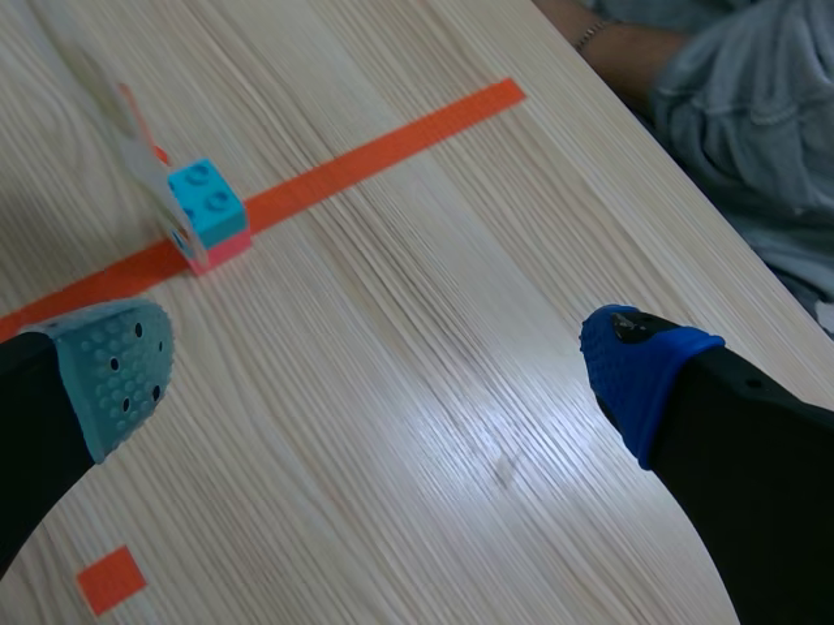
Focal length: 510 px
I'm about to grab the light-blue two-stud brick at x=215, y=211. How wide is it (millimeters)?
22 mm
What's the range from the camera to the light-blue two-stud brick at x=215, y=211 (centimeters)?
23.2 cm
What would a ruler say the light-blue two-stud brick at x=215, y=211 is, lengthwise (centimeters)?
3.8 cm
